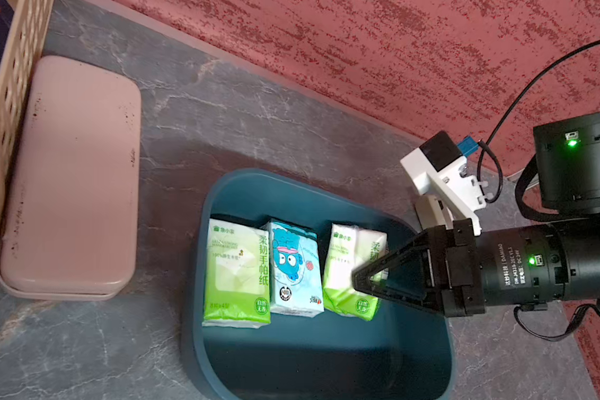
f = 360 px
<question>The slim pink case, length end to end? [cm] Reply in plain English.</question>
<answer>Probably 16.3 centimetres.</answer>
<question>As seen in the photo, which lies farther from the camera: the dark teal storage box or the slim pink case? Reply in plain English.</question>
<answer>The dark teal storage box.</answer>
